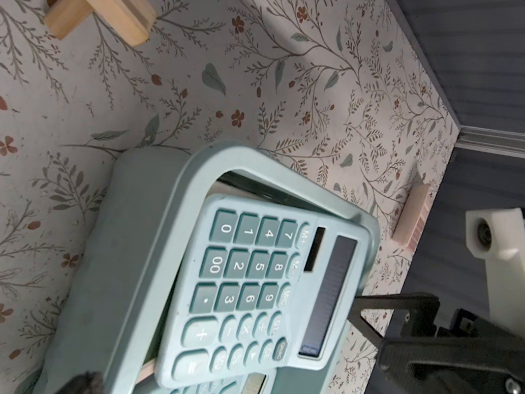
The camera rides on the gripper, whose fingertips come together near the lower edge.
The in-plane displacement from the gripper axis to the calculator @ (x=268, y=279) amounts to 1 centimetre to the right and 7 centimetres down.
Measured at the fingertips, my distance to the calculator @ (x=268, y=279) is 15 centimetres.
